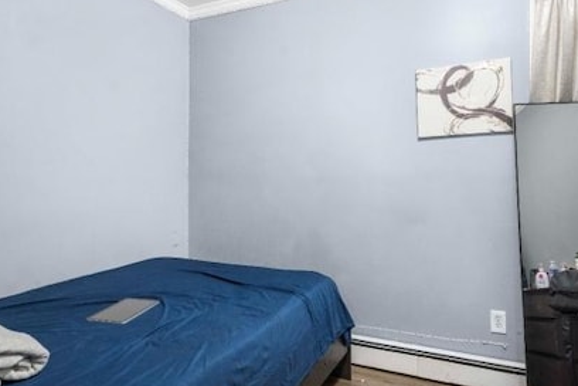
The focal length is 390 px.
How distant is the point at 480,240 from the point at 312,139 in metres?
1.24

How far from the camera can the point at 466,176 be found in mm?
2178

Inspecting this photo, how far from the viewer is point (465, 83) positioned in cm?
214

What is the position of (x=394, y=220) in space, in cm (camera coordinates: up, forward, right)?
(-17, 238, 67)

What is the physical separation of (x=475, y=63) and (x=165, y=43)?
2.20 metres

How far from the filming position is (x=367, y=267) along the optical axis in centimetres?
247

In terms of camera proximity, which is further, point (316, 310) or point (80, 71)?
point (80, 71)

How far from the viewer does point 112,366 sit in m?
1.30

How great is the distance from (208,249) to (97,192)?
0.93 meters

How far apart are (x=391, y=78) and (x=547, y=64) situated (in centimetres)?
86

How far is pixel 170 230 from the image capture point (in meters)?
3.07

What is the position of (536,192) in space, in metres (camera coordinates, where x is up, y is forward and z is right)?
(0.01, 1.93, 1.31)

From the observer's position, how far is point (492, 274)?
212cm

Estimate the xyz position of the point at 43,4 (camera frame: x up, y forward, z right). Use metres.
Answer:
(1.03, 2.21, -1.33)

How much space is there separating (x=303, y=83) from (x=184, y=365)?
1.95m

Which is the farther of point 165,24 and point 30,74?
point 165,24

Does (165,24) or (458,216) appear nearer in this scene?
(458,216)

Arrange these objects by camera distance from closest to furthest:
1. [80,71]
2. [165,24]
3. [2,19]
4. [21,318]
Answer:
[21,318], [2,19], [80,71], [165,24]

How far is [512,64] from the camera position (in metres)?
2.04

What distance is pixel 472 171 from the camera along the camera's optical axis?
216 centimetres

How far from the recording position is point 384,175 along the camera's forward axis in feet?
7.90

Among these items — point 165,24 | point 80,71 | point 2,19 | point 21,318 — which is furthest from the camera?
point 165,24

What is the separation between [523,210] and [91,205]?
2501 mm
